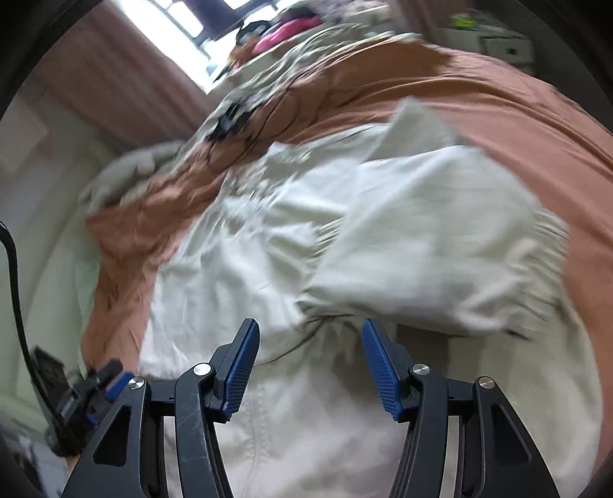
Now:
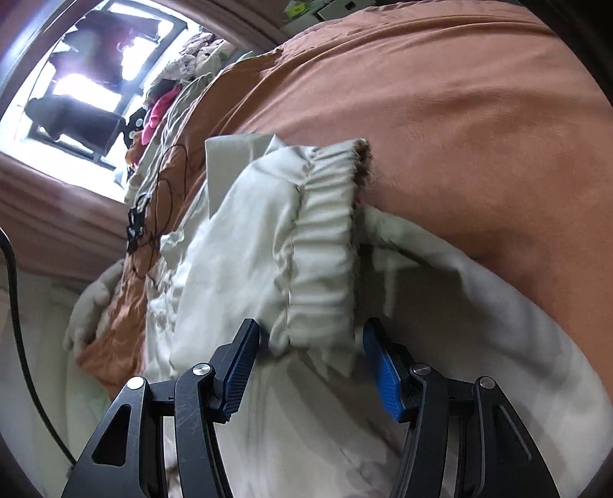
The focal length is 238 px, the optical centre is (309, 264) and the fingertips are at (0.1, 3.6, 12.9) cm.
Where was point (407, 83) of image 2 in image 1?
[579, 194]
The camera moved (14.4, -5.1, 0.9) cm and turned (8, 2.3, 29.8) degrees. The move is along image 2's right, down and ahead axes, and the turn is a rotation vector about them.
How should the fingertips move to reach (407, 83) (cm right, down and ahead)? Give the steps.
In image 1: (579, 194)
Lens distortion: too large to triangulate
Depth ≈ 15.0 cm
Right of the camera ≈ 8.7 cm
Down from the camera ≈ -16.0 cm
Offset = (right, down, depth) - fingertips = (8.7, -16.0, 15.0) - (0.1, 3.6, 12.9) = (8.6, -19.6, 2.1) cm
Between the fingers? no
